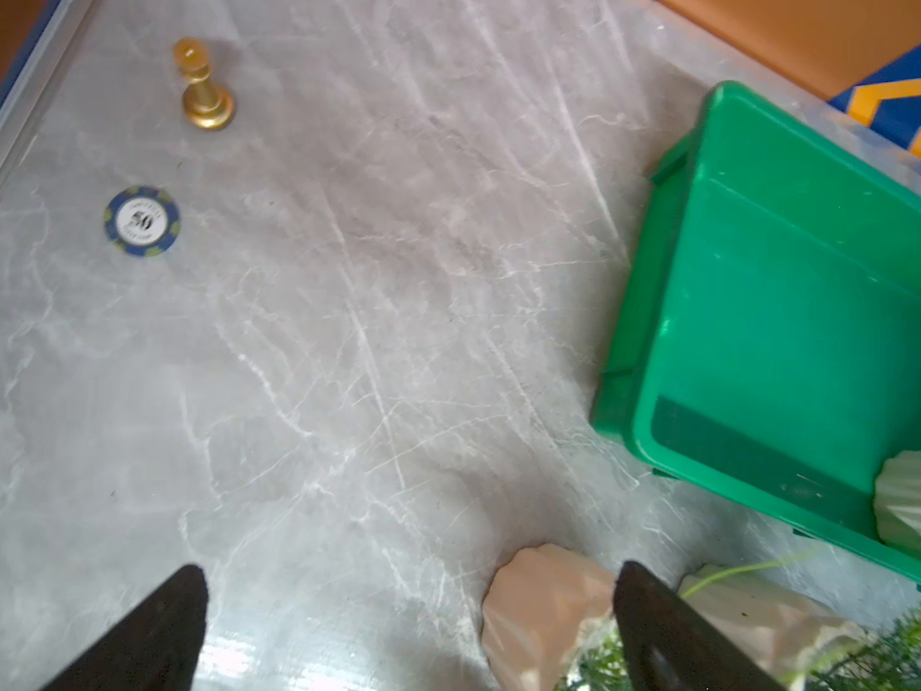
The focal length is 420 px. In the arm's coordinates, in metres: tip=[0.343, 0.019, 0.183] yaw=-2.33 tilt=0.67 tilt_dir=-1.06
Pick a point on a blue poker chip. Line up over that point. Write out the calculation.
Blue poker chip: at (140, 218)
Going straight down, the gripper lands at: (353, 483)
Error right in the picture ≈ -0.129 m
Error up in the picture ≈ 0.148 m
Picture right, in the arm's axes = (cos(yaw), sin(yaw)) = (cos(-2.33), sin(-2.33)) = (-0.688, -0.725)
Picture up, in the arm's axes = (-sin(yaw), cos(yaw)) = (0.725, -0.688)
Move = error right * picture right + error up * picture up = -0.129 * (-0.688, -0.725) + 0.148 * (0.725, -0.688) = (0.196, -0.008) m
New position = tip + move = (0.343, 0.019) + (0.196, -0.008) = (0.539, 0.011) m
Length of the move = sqrt(0.196^2 + (-0.008)^2) = 0.196 m
Lined up before the move (within 0.02 m)? 0.196 >= 0.02, so no
